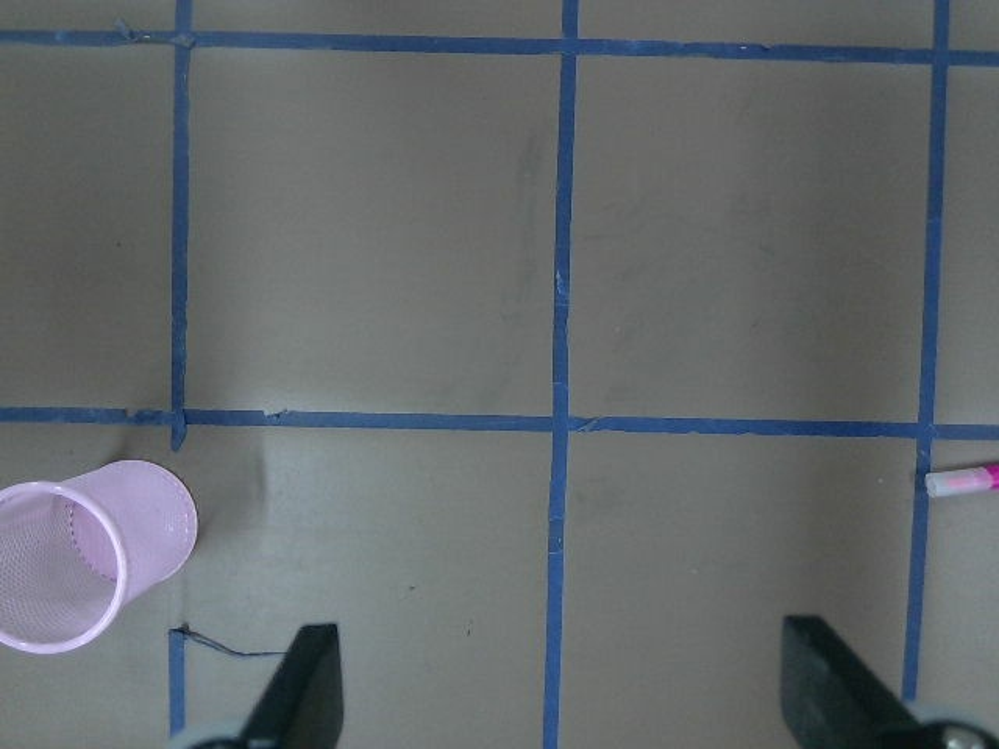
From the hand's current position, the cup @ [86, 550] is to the left.
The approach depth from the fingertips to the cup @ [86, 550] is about 29.5 centimetres.
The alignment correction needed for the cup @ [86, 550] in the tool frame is 27.9 centimetres to the left and 8.8 centimetres down.
